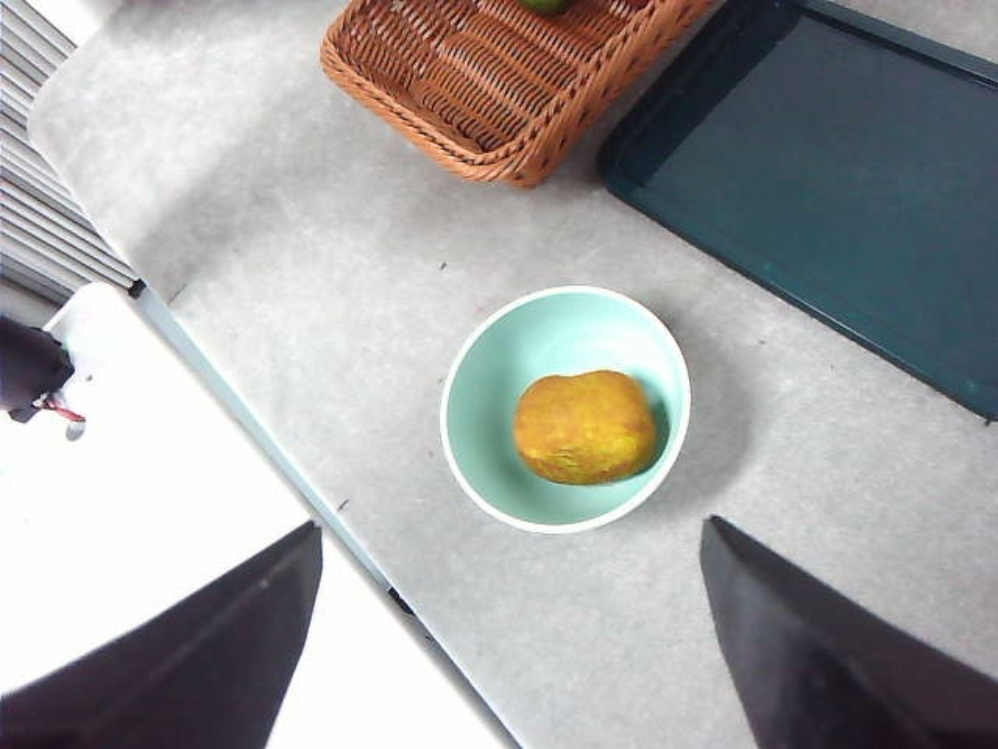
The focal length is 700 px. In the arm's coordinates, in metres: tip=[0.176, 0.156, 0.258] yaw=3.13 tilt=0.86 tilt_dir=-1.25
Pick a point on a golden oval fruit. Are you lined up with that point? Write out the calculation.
Golden oval fruit: at (585, 426)
Where the gripper would land if lowered straight down: (692, 640)
Offset right in the picture ~ -0.033 m
Offset up in the picture ~ 0.090 m
Picture right, in the arm's axes = (cos(yaw), sin(yaw)) = (cos(3.13), sin(3.13)) = (-1.000, 0.012)
Picture up, in the arm's axes = (-sin(yaw), cos(yaw)) = (-0.012, -1.000)
Move = offset right * picture right + offset up * picture up = -0.033 * (-1.000, 0.012) + 0.090 * (-0.012, -1.000) = (0.032, -0.090) m
New position = tip + move = (0.176, 0.156) + (0.032, -0.090) = (0.208, 0.066) m
Length of the move = sqrt(0.032**2 + (-0.090)**2) = 0.096 m
Lined up (within 0.02 m)? 0.096 >= 0.02, so no
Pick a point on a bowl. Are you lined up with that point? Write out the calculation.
Bowl: at (468, 390)
Where the gripper would land if lowered straight down: (692, 640)
Offset right in the picture ~ -0.089 m
Offset up in the picture ~ 0.112 m
Picture right, in the arm's axes = (cos(yaw), sin(yaw)) = (cos(3.13), sin(3.13)) = (-1.000, 0.012)
Picture up, in the arm's axes = (-sin(yaw), cos(yaw)) = (-0.012, -1.000)
Move = offset right * picture right + offset up * picture up = -0.089 * (-1.000, 0.012) + 0.112 * (-0.012, -1.000) = (0.088, -0.113) m
New position = tip + move = (0.176, 0.156) + (0.088, -0.113) = (0.264, 0.043) m
Length of the move = sqrt(0.088**2 + (-0.113)**2) = 0.143 m
Lined up (within 0.02 m)? 0.143 >= 0.02, so no
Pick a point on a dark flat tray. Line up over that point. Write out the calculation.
Dark flat tray: at (827, 172)
Where the gripper would land if lowered straight down: (692, 640)
Offset right in the picture ~ 0.095 m
Offset up in the picture ~ 0.231 m
Picture right, in the arm's axes = (cos(yaw), sin(yaw)) = (cos(3.13), sin(3.13)) = (-1.000, 0.012)
Picture up, in the arm's axes = (-sin(yaw), cos(yaw)) = (-0.012, -1.000)
Move = offset right * picture right + offset up * picture up = 0.095 * (-1.000, 0.012) + 0.231 * (-0.012, -1.000) = (-0.098, -0.230) m
New position = tip + move = (0.176, 0.156) + (-0.098, -0.230) = (0.078, -0.074) m
Length of the move = sqrt((-0.098)**2 + (-0.230)**2) = 0.250 m
Already lined up (within 0.02 m)? 0.250 >= 0.02, so no
